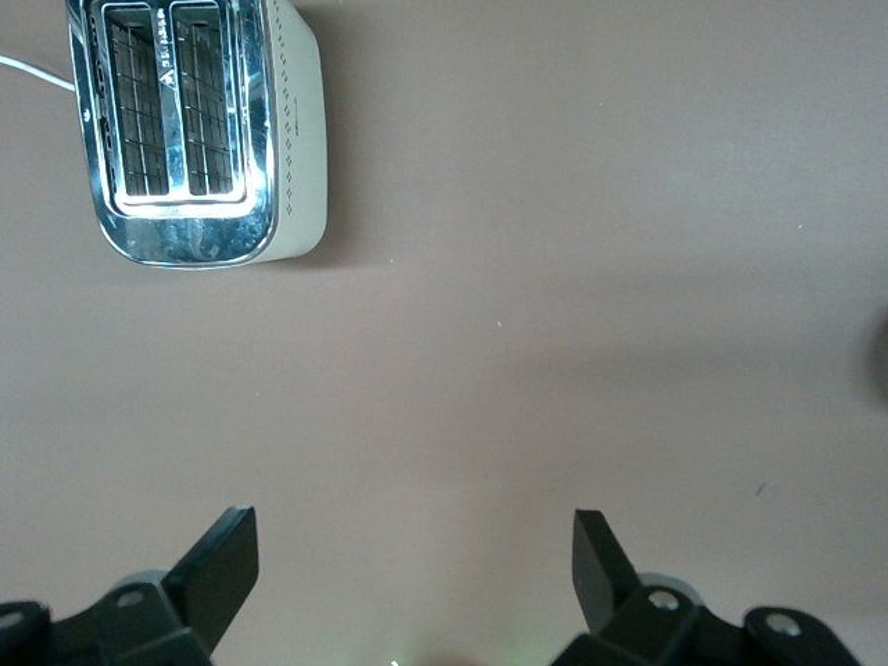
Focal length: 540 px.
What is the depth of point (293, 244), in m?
0.502
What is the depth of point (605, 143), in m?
0.567
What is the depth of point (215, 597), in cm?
12.6
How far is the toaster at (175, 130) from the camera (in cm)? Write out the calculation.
Real size ≈ 20.4 cm
Endpoints: (82, 138), (323, 120)
Size in the image = √((323 - 82)² + (138 - 120)²) = 242 px
Distance from the camera = focal length · real size / size in the image = 540 · 20.4 / 242 = 45.5 cm
